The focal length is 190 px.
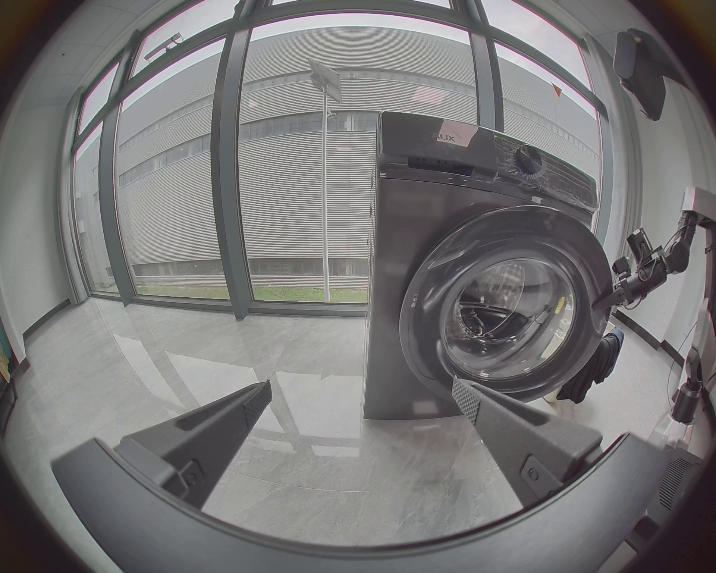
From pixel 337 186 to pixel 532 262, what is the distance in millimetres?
948

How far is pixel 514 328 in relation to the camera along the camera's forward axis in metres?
0.442

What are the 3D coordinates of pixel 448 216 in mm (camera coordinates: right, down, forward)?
(164, -126, 320)

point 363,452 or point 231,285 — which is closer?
point 363,452

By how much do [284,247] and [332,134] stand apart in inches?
27.45

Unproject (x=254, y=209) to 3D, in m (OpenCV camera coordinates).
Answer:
(-0.615, -0.457, 1.026)

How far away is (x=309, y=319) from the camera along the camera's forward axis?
1.195 m

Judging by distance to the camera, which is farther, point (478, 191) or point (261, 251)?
point (261, 251)

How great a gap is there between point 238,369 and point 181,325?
70.0 cm

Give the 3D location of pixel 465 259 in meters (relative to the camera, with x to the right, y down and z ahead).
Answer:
(0.198, -0.049, 0.325)

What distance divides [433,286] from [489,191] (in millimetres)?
208

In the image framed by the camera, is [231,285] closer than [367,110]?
No

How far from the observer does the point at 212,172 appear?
2.610ft

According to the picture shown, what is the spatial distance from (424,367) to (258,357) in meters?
0.787

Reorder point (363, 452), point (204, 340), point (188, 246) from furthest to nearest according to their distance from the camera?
1. point (188, 246)
2. point (204, 340)
3. point (363, 452)

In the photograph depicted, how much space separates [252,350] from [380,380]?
28.78 inches

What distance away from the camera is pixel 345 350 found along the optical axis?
3.091ft

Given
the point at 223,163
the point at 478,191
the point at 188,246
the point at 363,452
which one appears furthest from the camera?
the point at 188,246

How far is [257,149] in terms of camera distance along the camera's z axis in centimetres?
88.5

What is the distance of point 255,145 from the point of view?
34.45 inches

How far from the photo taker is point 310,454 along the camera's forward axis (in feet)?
1.548

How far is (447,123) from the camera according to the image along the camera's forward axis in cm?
25.3

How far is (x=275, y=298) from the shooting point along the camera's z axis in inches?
49.69
